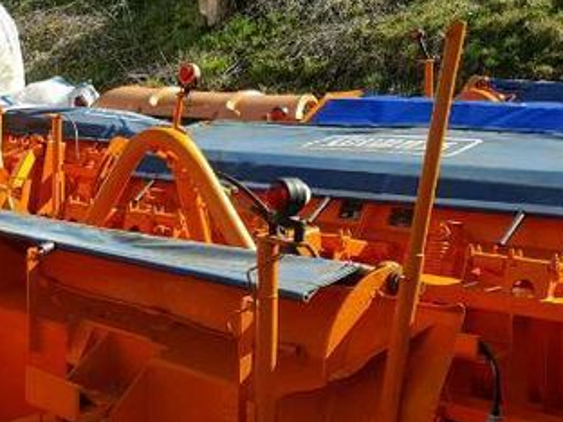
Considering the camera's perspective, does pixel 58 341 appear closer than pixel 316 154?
Yes

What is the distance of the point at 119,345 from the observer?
3.05m

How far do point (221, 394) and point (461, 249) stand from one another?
1.82 m

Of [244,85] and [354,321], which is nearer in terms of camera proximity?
[354,321]

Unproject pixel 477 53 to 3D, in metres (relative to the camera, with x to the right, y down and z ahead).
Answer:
(1.53, -1.26, 10.66)

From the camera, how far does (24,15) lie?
1420cm

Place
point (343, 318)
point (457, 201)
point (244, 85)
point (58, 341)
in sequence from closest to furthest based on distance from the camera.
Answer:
1. point (343, 318)
2. point (58, 341)
3. point (457, 201)
4. point (244, 85)

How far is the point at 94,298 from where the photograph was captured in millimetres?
3117

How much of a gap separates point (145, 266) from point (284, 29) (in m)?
9.50

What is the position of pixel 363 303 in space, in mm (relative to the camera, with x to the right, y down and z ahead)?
(159, 185, 2580)

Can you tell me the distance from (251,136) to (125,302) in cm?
273

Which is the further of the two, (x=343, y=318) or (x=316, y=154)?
(x=316, y=154)

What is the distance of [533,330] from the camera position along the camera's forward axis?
13.6 ft

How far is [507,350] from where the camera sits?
163 inches

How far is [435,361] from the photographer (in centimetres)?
248

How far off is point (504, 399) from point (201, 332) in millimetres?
1505

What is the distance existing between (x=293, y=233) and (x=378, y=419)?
1.47 ft

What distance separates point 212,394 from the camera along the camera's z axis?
110 inches

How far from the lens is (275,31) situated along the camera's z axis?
12.3 m

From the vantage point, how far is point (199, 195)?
3681mm

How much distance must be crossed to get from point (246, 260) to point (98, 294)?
18.8 inches

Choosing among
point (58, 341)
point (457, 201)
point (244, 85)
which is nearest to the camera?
point (58, 341)

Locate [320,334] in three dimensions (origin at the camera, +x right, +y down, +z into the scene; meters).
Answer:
(0.07, 0.25, 2.57)
